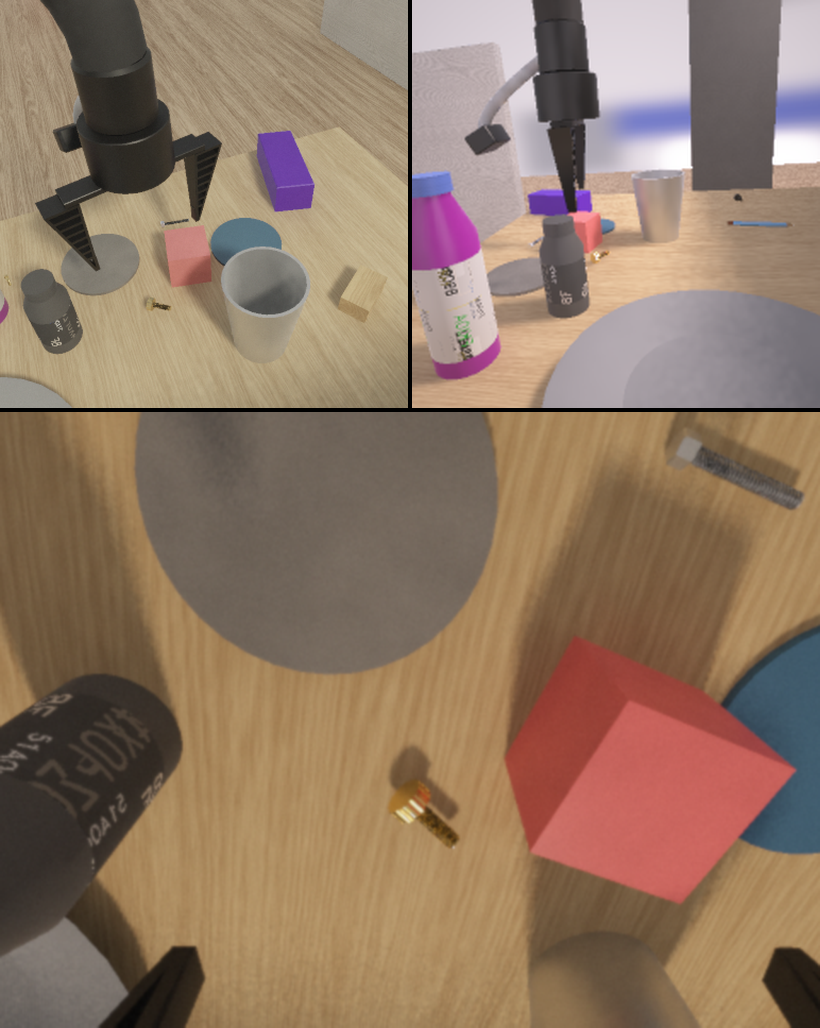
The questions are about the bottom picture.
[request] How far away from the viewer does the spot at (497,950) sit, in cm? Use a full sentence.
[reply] The distance between the lens and the spot at (497,950) is 22.3 cm.
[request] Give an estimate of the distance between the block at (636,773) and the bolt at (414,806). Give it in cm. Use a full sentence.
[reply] As the crow flies, the block at (636,773) to the bolt at (414,806) is 7.2 cm.
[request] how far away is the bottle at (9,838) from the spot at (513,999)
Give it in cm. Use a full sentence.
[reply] Measured in 3D, the distance from the spot at (513,999) to the bottle at (9,838) is 20.3 cm.
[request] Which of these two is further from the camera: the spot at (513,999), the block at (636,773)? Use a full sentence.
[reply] Of the spot at (513,999) and the block at (636,773), the camera is farther from the spot at (513,999).
